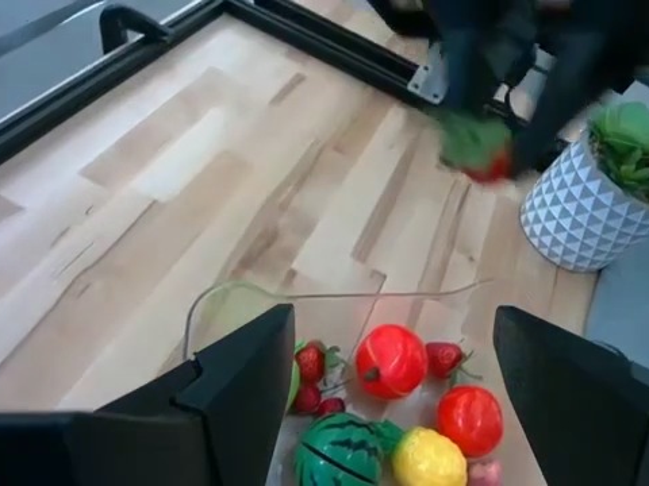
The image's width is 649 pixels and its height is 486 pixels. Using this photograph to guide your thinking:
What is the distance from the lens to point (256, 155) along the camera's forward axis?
1.609ft

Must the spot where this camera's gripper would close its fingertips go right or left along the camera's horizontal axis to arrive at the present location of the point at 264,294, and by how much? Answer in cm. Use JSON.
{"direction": "left", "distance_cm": 7.1}

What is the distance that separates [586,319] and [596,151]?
18.3cm

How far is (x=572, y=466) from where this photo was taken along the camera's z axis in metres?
0.07

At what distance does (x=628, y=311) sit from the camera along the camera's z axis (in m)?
0.47

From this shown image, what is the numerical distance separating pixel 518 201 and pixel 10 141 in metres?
0.55

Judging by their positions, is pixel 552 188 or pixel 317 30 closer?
pixel 552 188

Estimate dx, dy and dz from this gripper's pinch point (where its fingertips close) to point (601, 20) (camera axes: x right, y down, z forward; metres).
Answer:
(0.077, -0.097, 0.035)

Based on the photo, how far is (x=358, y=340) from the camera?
0.39 meters

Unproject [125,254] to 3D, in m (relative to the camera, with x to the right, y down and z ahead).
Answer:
(-0.172, 0.010, 0.391)

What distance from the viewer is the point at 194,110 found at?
50.8 cm

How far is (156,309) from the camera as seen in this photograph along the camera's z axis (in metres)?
0.37

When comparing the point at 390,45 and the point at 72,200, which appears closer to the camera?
the point at 72,200

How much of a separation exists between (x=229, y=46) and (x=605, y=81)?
1.715 ft

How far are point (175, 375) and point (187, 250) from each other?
35.2 centimetres

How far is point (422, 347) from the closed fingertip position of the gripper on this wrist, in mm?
252

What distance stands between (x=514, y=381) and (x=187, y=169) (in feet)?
1.38

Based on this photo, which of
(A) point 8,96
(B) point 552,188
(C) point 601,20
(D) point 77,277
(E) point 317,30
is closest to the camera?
(C) point 601,20

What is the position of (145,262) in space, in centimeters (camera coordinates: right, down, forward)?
(-15.5, 1.7, 39.1)

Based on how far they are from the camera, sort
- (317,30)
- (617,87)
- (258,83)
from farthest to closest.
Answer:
(317,30), (258,83), (617,87)

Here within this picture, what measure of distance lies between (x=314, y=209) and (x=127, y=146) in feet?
0.65

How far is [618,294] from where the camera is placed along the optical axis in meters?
0.48

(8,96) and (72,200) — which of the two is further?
(8,96)

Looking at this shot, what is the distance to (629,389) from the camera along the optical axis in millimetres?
61

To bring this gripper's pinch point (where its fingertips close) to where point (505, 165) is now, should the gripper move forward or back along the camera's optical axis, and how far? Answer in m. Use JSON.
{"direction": "forward", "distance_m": 0.066}

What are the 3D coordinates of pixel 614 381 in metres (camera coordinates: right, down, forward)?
(0.045, 0.021, 0.063)

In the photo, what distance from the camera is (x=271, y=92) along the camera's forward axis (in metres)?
0.56
